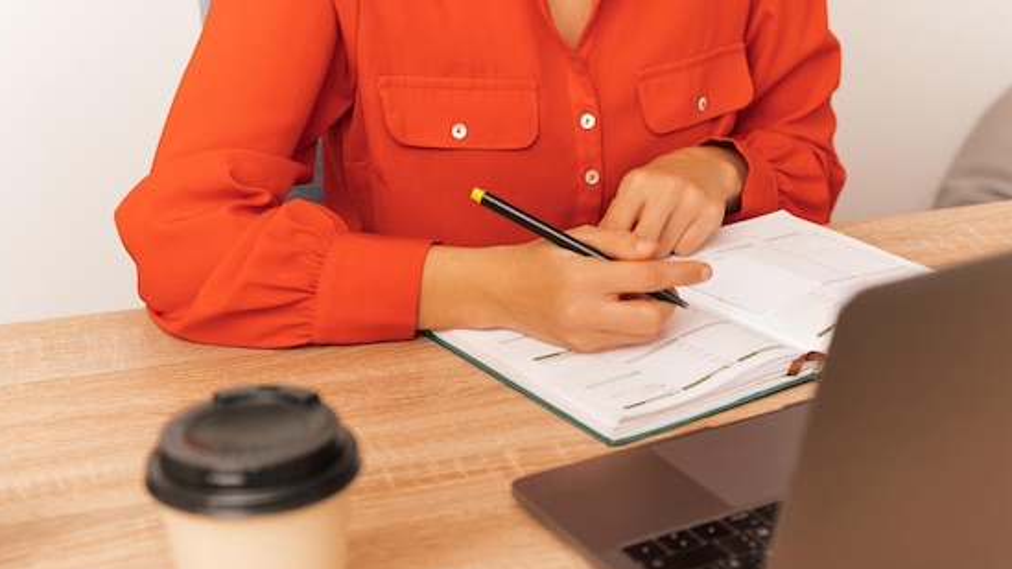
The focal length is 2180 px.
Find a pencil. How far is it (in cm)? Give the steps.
Location: (553, 234)
Endpoints: (470, 190), (686, 304)
Size in pixels = √((686 - 470)² + (304 - 190)²) = 244 px
True size ≈ 15.5 cm
Depth = focal length × true size / size in pixels = 2180 × 15.5 / 244 = 138.5 cm
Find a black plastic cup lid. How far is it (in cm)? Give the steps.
Location: (251, 453)
Endpoints: (146, 468), (354, 442)
Size in pixels = √((354 - 146)² + (468 - 442)²) = 210 px
True size ≈ 9.1 cm
Depth = focal length × true size / size in pixels = 2180 × 9.1 / 210 = 94.5 cm
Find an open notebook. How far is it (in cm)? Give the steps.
Location: (701, 337)
Endpoints: (531, 396), (907, 260)
Size in pixels = √((907 - 531)² + (396 - 260)²) = 400 px
True size ≈ 24.9 cm
Depth = focal length × true size / size in pixels = 2180 × 24.9 / 400 = 135.7 cm
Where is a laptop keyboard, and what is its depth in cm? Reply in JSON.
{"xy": [714, 564], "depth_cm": 108.7}
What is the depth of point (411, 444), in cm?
123.3
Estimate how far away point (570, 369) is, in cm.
132.7
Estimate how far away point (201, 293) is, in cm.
138.2
